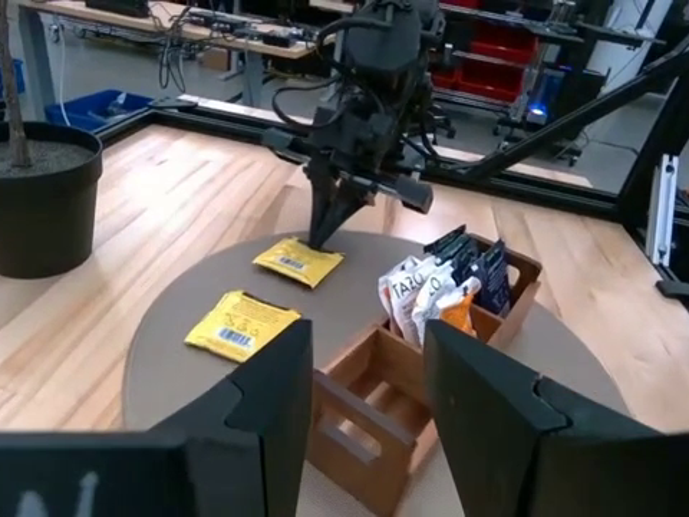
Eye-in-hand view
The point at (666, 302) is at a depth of 52 centimetres.
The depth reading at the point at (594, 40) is 348 centimetres.
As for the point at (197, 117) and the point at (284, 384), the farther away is the point at (197, 117).
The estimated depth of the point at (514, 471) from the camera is 7 centimetres.
